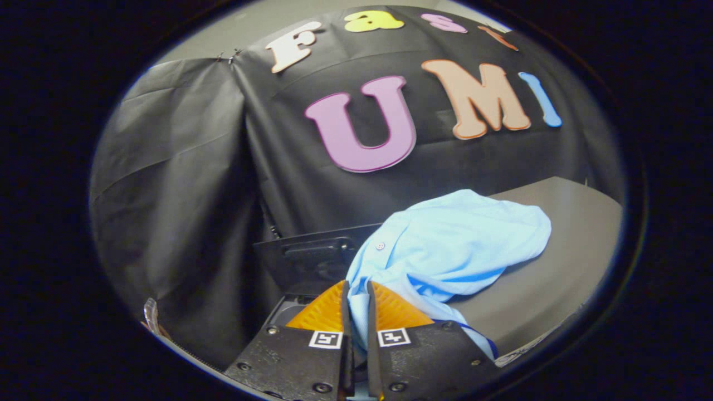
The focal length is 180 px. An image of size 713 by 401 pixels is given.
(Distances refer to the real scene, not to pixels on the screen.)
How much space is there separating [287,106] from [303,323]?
63.2 cm

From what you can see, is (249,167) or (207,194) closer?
(207,194)

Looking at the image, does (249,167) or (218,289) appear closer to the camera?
(218,289)

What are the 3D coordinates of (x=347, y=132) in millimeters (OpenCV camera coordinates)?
(-36, -245, 475)

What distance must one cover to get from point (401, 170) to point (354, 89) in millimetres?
306

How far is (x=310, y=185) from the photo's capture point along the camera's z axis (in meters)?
0.557

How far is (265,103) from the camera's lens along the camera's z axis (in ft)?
1.508

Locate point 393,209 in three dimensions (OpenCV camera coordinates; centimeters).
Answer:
(9.6, 0.6, 52.7)

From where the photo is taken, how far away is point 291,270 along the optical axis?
41.7 centimetres

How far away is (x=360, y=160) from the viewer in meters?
0.501

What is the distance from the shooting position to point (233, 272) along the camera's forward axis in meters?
0.403

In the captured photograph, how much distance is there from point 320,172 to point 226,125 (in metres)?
0.387

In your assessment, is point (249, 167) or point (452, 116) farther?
point (249, 167)

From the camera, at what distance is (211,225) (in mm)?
374

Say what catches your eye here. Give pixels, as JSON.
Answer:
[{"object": "light blue shirt", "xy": [451, 244]}, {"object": "dark grey table", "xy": [562, 261]}]

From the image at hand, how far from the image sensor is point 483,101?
1.113 ft

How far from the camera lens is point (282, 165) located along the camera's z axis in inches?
21.30

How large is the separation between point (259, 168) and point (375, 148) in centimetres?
38.0
